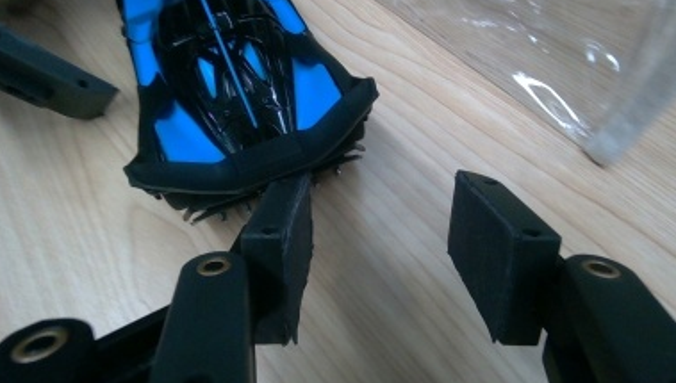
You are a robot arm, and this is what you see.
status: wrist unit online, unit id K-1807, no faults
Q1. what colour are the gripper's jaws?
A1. the gripper's jaws are black.

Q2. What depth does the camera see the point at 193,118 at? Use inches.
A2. 5.0 inches

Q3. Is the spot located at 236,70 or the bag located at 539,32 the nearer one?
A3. the spot located at 236,70

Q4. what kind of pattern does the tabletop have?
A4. light wood grain

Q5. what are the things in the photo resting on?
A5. they're resting on a pale wooden-looking surface.

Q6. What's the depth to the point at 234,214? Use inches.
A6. 5.2 inches

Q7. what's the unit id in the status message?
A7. the unit id is K-1807.

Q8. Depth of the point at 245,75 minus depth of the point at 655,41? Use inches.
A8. -1.8 inches

